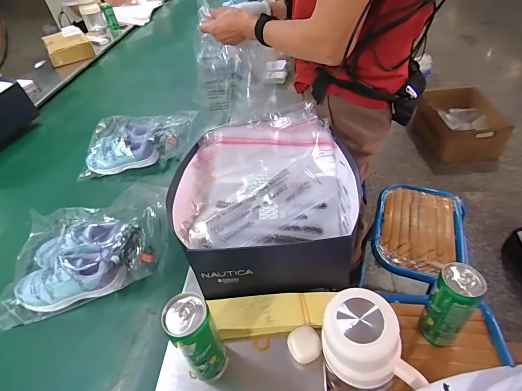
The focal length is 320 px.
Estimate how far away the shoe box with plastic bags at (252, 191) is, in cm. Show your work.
Edges: (165, 202), (363, 202)
Physical size: about 38.8 cm
Size in pixels = 363 - 165 = 198 px
Depth = focal length * physical size / size in pixels = 320 * 38.8 / 198 = 62.7 cm
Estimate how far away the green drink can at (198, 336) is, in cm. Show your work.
Edges: (176, 295), (212, 381)
Physical size: about 12.7 cm
Size in pixels = sqrt((212 - 176)^2 + (381 - 295)^2) = 93 px
Depth = focal length * physical size / size in pixels = 320 * 12.7 / 93 = 43.7 cm
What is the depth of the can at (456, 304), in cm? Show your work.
Edges: (471, 266), (429, 343)
Physical size: about 13.3 cm
Size in pixels = sqrt((471 - 429)^2 + (343 - 266)^2) = 88 px
Depth = focal length * physical size / size in pixels = 320 * 13.3 / 88 = 48.4 cm
